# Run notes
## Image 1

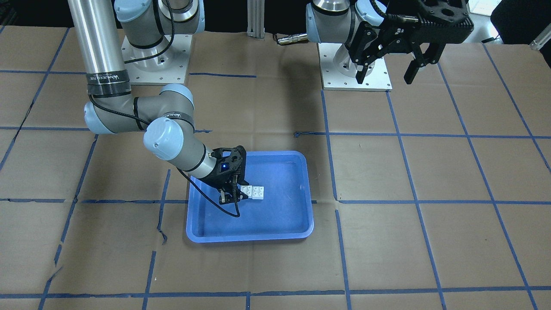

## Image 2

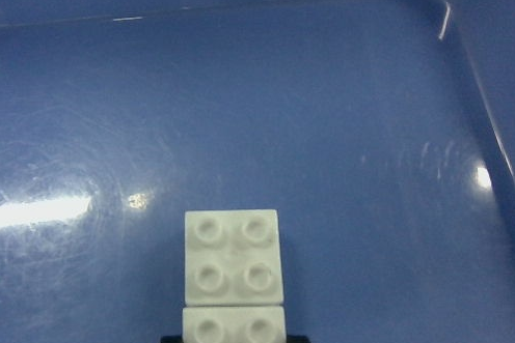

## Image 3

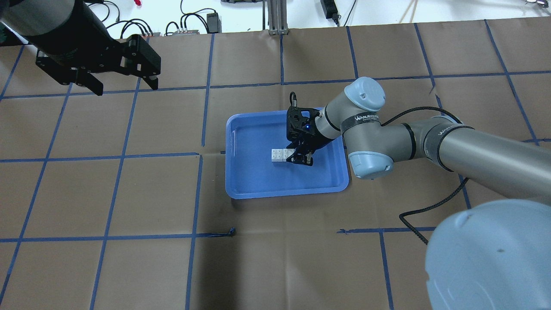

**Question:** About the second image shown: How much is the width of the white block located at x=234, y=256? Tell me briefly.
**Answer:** It measures about 3.1 centimetres.

